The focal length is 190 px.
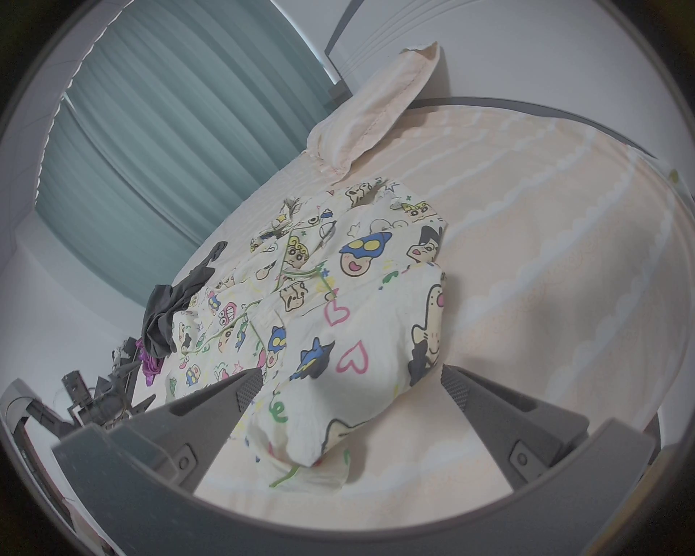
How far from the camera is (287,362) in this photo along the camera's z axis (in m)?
0.162

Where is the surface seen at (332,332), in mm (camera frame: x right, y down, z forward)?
(-11, 40, 135)

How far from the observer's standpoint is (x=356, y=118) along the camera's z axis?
13.75 inches

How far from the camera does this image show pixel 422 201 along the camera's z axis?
0.681ft

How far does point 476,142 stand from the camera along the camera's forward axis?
0.228m

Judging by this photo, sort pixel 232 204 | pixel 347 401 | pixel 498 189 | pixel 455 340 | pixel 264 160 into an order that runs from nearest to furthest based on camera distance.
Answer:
pixel 347 401
pixel 455 340
pixel 498 189
pixel 264 160
pixel 232 204

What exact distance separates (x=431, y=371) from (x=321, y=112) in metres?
1.710

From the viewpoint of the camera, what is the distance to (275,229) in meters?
0.350

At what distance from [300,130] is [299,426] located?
1.640m

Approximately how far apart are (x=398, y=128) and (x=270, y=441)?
62.1 centimetres

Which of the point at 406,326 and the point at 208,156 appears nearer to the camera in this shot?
the point at 406,326

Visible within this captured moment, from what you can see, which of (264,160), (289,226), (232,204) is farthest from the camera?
(232,204)

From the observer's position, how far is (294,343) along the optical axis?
163 millimetres

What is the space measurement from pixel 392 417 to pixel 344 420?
0.145 feet

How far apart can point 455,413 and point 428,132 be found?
0.477 meters

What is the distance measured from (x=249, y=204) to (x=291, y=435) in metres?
1.015

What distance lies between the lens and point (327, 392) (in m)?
0.098

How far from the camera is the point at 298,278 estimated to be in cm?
22.9

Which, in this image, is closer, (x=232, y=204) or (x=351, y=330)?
(x=351, y=330)

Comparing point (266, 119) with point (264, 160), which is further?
point (264, 160)

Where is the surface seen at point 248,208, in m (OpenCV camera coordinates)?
(-0.485, -0.342, 0.824)

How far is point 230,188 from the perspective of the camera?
1.286 meters

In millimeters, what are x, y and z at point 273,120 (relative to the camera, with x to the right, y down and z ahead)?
(-536, -1141, 1054)
